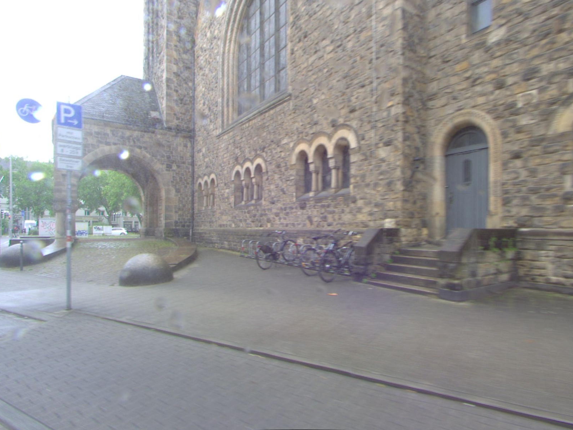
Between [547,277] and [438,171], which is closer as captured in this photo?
[547,277]

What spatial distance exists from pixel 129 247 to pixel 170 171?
228 inches

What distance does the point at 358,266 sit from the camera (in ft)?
26.3

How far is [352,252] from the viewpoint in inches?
345

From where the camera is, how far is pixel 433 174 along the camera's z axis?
356 inches

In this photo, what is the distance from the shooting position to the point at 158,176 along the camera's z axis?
21.7m

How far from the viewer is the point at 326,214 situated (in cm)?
1105

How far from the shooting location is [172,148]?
70.7 ft

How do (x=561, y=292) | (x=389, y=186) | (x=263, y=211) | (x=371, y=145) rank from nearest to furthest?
(x=561, y=292)
(x=389, y=186)
(x=371, y=145)
(x=263, y=211)

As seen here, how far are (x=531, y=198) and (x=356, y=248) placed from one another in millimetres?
3738

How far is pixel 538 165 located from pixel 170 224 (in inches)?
742

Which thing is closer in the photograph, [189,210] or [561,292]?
[561,292]

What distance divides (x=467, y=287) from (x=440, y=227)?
3076 millimetres

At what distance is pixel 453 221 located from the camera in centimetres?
879

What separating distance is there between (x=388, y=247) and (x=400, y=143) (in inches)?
99.2

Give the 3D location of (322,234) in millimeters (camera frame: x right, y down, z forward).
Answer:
(1130, 601, 11043)

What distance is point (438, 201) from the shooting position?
8.94 m

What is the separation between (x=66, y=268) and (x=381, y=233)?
10228 mm

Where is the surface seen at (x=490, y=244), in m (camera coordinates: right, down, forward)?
(3.86, 0.54, 6.48)

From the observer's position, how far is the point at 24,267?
1215 cm

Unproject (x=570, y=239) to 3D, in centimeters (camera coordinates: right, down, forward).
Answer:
(534, 45, 639)

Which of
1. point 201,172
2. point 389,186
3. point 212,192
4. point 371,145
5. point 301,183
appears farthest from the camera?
point 201,172

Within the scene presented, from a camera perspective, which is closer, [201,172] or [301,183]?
[301,183]
